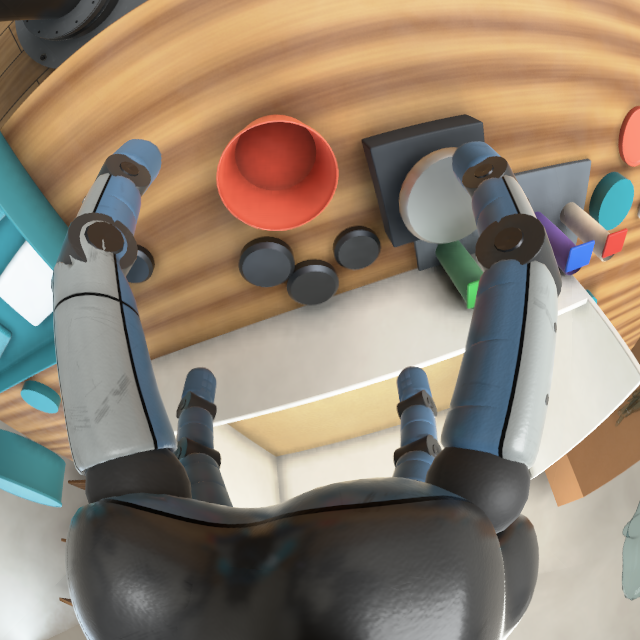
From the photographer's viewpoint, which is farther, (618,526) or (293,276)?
(618,526)

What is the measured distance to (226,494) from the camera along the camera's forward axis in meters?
0.103

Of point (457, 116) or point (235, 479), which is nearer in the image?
point (457, 116)

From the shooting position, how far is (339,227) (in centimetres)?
32.5

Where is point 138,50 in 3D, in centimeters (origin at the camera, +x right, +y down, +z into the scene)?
(-14.5, -21.6, 16.3)

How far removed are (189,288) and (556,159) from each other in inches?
18.40

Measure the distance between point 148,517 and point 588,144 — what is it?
0.489 metres

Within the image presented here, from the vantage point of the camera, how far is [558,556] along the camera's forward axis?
1053 millimetres

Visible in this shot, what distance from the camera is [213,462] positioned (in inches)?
4.69

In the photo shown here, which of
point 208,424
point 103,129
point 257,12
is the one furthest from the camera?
point 103,129

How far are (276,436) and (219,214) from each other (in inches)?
20.15

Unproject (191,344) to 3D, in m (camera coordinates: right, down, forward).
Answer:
(-0.179, 0.034, 0.423)

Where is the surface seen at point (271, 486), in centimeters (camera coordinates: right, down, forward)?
(-11.2, 38.3, 66.6)

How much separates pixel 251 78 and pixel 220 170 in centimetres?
8.8

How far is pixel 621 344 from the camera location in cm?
22.3

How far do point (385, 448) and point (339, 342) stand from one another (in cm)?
45.2

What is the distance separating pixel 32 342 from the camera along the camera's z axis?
1.188 feet

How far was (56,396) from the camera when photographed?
46.6 centimetres

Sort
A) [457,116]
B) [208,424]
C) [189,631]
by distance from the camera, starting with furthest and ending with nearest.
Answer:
[457,116] → [208,424] → [189,631]

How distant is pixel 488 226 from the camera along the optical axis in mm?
67

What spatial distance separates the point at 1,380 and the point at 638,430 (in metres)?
2.135

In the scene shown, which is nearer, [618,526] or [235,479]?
[235,479]

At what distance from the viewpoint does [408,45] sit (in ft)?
0.633
